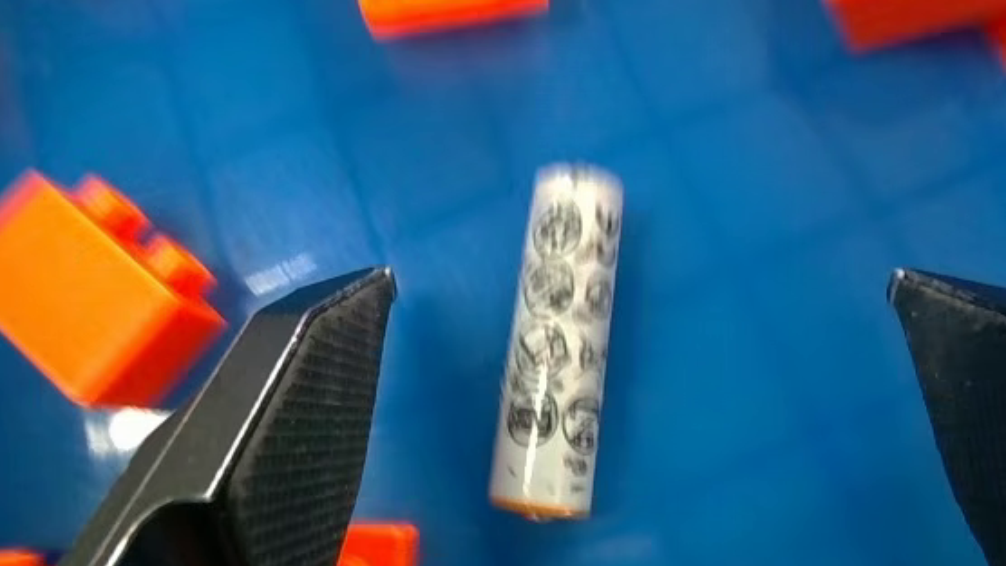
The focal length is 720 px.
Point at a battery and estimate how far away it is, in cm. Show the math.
Position in the image: (558, 337)
Opposite edges: (537, 517), (581, 165)
Size in pixels = √((581 - 537)² + (517 - 165)²) = 355 px
True size ≈ 5.1 cm
Depth = focal length × true size / size in pixels = 720 × 5.1 / 355 = 10.3 cm
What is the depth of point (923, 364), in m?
0.094
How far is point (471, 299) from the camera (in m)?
0.118
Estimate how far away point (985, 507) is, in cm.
7.8
